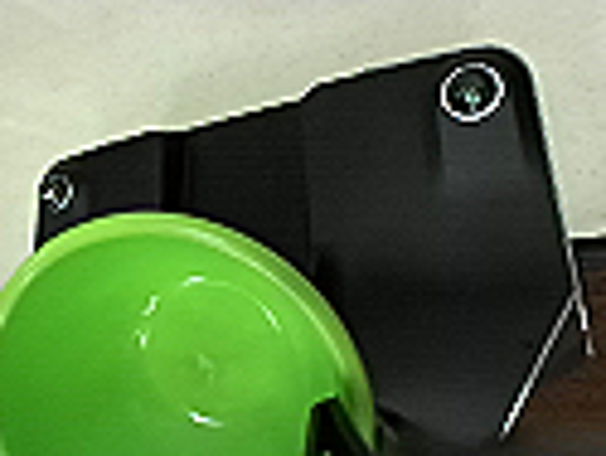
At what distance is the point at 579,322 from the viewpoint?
36.6cm

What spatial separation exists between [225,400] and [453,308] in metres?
0.283

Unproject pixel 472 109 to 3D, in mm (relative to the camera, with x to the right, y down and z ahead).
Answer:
(157, -111, 413)

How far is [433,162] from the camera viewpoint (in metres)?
0.423

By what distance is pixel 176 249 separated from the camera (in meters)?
0.157

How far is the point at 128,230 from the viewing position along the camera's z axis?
0.145 metres

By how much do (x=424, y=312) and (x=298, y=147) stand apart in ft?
0.785

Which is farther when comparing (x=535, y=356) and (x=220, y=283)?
(x=535, y=356)

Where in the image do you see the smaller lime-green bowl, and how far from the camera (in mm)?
(176, 351), 171 mm

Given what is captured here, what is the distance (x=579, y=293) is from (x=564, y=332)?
0.034 meters

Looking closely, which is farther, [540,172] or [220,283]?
[540,172]

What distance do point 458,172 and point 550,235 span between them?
95mm

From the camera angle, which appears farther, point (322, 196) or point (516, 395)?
point (322, 196)

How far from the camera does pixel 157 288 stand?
170mm

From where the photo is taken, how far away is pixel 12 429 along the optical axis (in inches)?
5.66

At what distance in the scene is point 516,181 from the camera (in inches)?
15.60

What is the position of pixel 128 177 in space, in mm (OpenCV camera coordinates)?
(-233, -68, 579)

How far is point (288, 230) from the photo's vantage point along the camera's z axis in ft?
1.621
